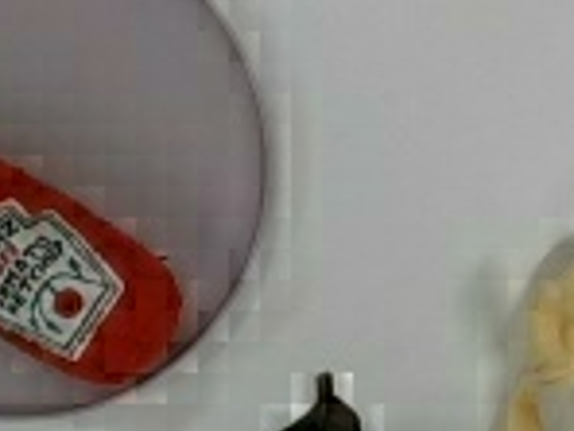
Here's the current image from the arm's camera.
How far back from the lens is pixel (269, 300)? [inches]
22.9
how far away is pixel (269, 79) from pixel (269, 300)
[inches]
4.3
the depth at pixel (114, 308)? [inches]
21.0
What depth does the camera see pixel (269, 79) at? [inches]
23.1
